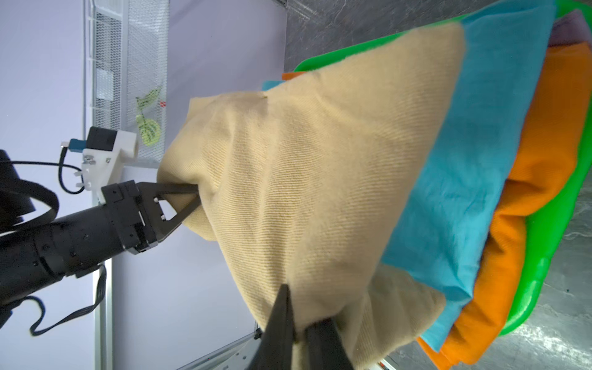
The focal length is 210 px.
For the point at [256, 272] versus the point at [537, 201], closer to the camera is the point at [256, 272].
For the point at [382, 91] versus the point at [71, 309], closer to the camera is the point at [382, 91].
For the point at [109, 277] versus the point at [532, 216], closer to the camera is the point at [532, 216].
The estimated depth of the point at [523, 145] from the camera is 14.3 cm.
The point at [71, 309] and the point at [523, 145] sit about 71.3 cm from each other.
